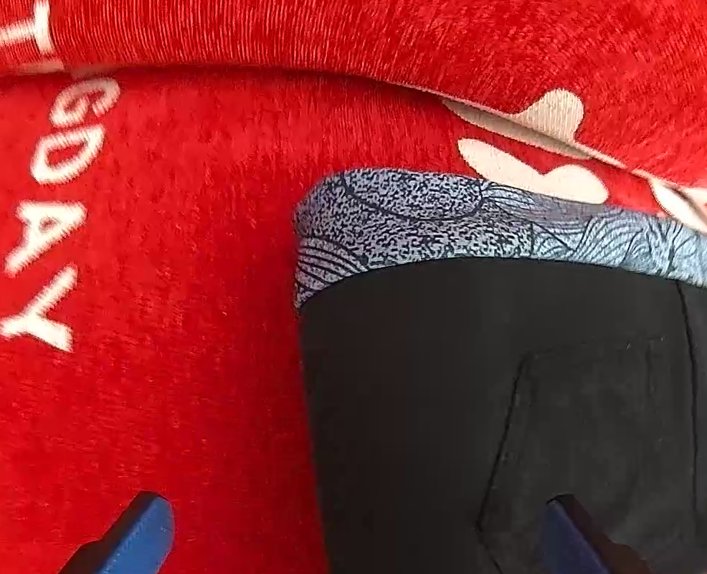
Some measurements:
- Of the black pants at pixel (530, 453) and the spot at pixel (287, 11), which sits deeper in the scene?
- The spot at pixel (287, 11)
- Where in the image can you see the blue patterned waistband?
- (495, 223)
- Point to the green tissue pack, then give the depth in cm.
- The camera can't see the green tissue pack from here.
